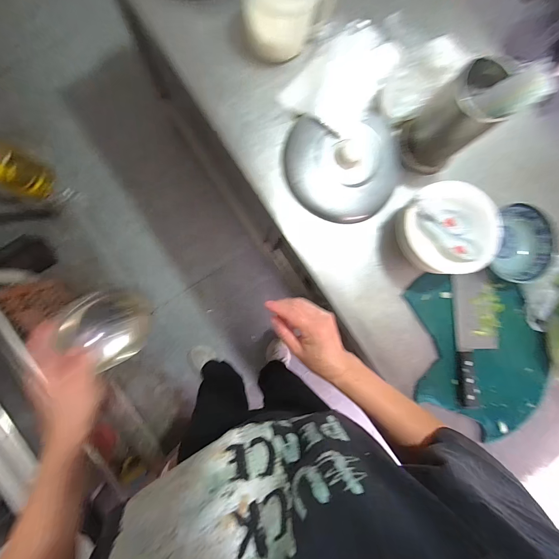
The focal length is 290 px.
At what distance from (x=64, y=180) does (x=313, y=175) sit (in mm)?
1244

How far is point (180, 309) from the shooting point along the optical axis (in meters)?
1.220

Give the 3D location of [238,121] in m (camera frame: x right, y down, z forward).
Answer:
(-0.075, -0.288, 0.528)

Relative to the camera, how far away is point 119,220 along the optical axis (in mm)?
1219

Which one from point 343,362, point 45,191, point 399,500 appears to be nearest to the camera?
point 399,500

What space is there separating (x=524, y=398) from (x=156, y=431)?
1201 millimetres

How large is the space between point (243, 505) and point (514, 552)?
0.179m

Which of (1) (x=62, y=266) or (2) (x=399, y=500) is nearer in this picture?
(2) (x=399, y=500)

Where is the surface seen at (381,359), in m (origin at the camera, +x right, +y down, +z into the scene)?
(0.184, 0.144, 0.526)

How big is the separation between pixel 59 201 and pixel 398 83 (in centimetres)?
133.1

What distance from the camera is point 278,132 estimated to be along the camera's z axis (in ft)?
1.734

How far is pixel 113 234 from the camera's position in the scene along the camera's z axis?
120.0cm

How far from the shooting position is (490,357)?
54.9 centimetres

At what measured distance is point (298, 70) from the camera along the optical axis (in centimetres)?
53.9

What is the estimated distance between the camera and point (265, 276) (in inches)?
45.30

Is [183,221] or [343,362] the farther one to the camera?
[183,221]

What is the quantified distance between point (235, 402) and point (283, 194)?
0.618 metres

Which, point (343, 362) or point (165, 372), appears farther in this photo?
point (165, 372)

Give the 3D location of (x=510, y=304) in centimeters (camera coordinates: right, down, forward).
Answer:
(44.1, 4.8, 55.3)

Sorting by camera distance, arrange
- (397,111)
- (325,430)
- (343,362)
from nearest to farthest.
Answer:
(325,430)
(343,362)
(397,111)

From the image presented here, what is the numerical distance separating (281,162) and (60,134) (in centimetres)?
131.9

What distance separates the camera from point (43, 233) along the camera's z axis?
3.916 feet

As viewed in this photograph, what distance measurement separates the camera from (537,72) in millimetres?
388
